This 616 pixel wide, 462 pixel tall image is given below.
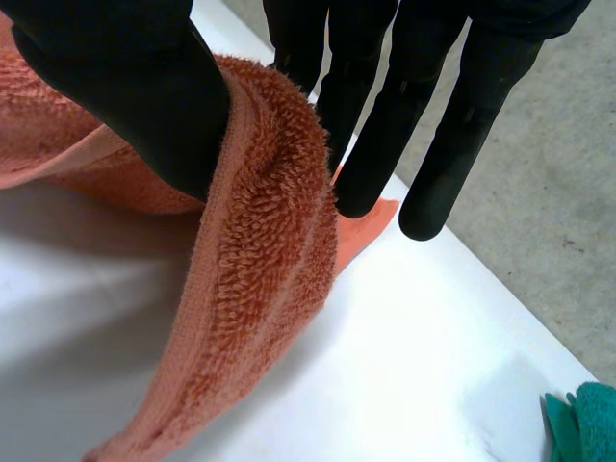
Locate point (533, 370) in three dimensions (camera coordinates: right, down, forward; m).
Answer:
(0.243, 0.151, 0.398)

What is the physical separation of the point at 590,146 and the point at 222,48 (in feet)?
1.677

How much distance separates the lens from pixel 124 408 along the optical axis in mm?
132

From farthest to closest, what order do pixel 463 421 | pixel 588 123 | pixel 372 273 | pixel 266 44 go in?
1. pixel 266 44
2. pixel 588 123
3. pixel 372 273
4. pixel 463 421

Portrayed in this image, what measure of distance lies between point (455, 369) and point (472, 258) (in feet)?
0.999

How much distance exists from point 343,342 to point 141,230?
131 mm

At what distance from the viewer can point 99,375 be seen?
0.134 m

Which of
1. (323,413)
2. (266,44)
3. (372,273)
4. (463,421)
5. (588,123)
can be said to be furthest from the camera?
(266,44)

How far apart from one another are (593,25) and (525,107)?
117 millimetres

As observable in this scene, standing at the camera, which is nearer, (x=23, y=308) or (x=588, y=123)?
(x=23, y=308)

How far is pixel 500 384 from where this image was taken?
0.323 meters

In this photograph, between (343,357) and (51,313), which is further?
(343,357)

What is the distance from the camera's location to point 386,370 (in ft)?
0.778

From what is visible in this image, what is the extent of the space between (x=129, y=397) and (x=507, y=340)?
40.4cm

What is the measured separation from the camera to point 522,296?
57.5cm

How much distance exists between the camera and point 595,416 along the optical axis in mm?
288

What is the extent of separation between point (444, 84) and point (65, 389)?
0.603 meters

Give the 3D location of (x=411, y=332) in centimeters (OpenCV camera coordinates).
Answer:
(8.1, 8.0, 28.9)

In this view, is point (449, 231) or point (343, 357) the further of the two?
point (449, 231)

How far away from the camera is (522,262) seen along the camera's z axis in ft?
1.860

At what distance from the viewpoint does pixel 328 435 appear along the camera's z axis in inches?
6.93

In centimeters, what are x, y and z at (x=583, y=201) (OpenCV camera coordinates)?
(38.4, -3.6, 51.7)

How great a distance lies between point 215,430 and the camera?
0.146 m
